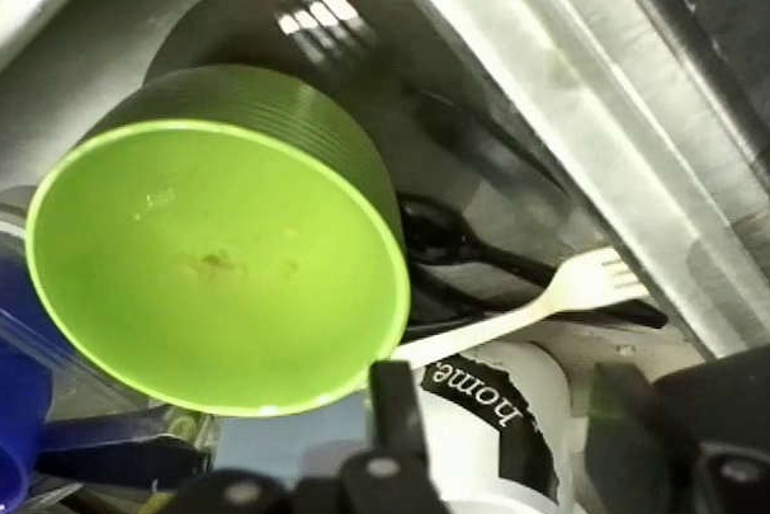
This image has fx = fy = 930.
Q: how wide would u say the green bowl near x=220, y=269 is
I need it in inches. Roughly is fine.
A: The green bowl near x=220, y=269 is roughly 6 in across.
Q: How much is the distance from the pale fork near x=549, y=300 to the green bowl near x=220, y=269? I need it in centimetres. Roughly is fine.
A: As the crow flies, the pale fork near x=549, y=300 to the green bowl near x=220, y=269 is 15 cm.
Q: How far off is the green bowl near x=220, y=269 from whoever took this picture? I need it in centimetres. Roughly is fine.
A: The green bowl near x=220, y=269 lies at roughly 40 cm from the camera.
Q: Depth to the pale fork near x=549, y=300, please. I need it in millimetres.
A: From the viewpoint of this photo, the pale fork near x=549, y=300 is 426 mm away.
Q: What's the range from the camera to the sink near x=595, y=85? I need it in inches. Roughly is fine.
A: The range from the camera to the sink near x=595, y=85 is 9 in.
